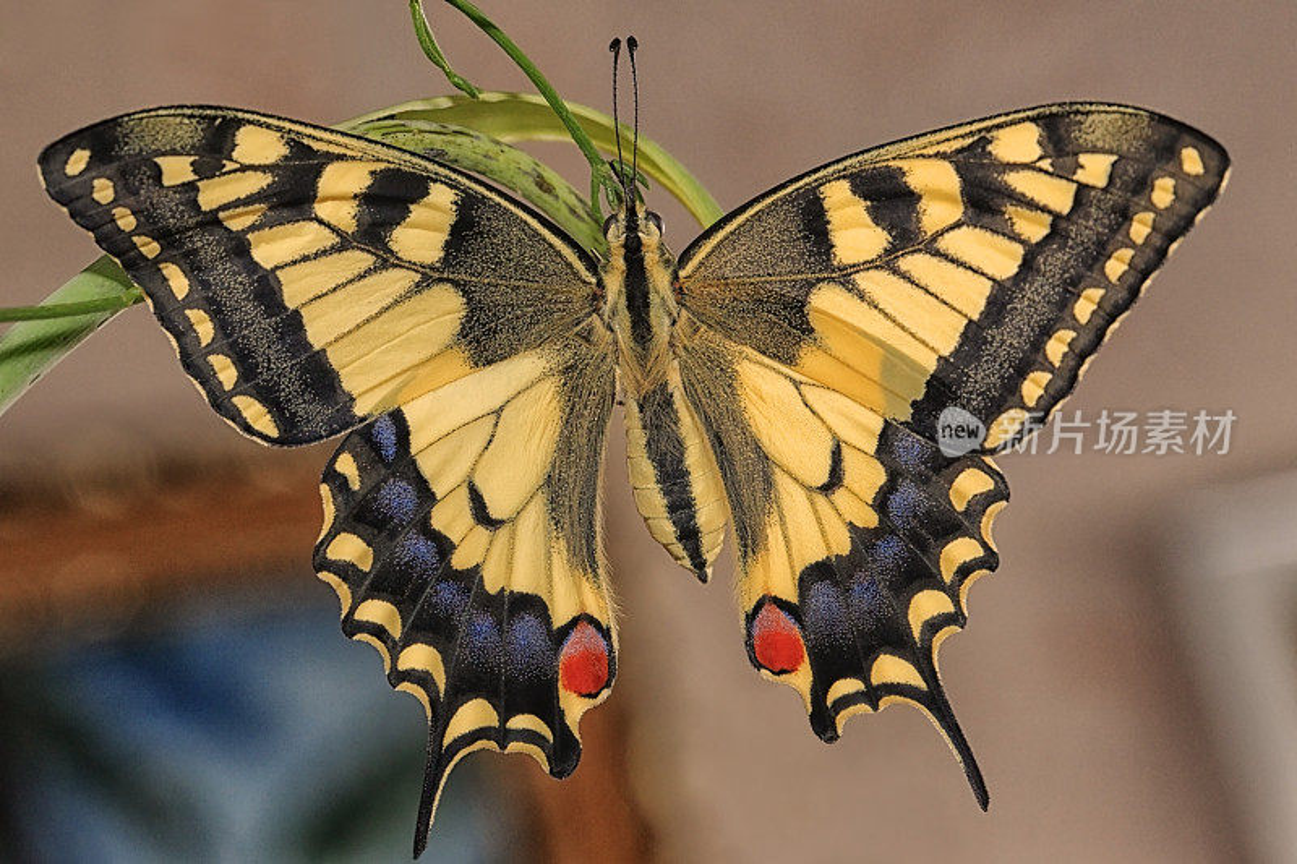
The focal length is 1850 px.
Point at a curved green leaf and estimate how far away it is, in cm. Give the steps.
Position in the image: (550, 128)
Opposite edges: (352, 119), (715, 200)
Size in pixels = √((715 - 352)² + (200 - 119)²) = 372 px
Real size ≈ 2.4 cm
Depth = focal length × real size / size in pixels = 1850 × 2.4 / 372 = 11.9 cm
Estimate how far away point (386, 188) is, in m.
0.117
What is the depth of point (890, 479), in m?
0.130
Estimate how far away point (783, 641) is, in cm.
12.9
